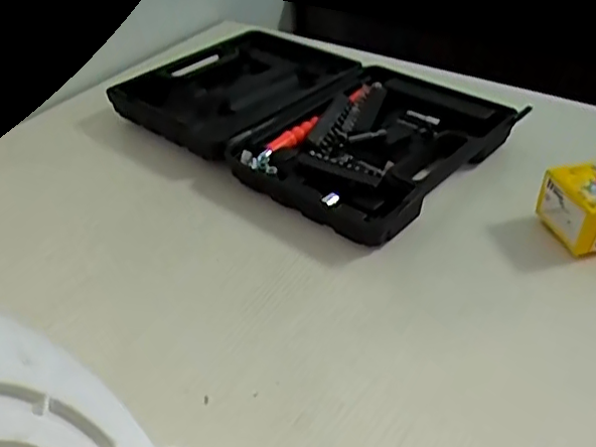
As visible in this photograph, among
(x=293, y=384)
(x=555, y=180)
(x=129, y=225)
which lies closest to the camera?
(x=293, y=384)

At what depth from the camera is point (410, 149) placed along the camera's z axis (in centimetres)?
53.0

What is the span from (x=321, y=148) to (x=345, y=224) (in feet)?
0.376

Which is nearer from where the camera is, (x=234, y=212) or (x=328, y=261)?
(x=328, y=261)

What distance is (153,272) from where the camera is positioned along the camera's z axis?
45.9 centimetres

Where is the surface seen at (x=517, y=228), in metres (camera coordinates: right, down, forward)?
(0.175, 0.004, 0.494)

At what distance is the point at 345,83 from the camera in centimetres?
62.9

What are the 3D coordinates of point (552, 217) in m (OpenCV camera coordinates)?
(0.192, -0.004, 0.470)

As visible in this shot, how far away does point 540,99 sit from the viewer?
623mm

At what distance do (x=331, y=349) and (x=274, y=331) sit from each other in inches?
1.63

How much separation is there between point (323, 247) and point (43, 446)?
12.65 inches

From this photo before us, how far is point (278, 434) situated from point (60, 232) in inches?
10.18

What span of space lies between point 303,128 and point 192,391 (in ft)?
0.931

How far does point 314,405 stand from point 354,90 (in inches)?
13.92

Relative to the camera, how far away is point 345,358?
38.6 cm

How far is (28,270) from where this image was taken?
464mm

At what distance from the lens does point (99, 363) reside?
1.293ft

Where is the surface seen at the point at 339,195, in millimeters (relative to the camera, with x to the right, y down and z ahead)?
(34, -22, 499)

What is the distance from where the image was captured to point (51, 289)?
0.449 m

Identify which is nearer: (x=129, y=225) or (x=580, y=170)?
(x=580, y=170)

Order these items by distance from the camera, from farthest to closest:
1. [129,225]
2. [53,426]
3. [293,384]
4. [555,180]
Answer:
1. [129,225]
2. [555,180]
3. [293,384]
4. [53,426]

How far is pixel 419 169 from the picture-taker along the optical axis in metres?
0.537

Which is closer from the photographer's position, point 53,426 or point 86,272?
point 53,426
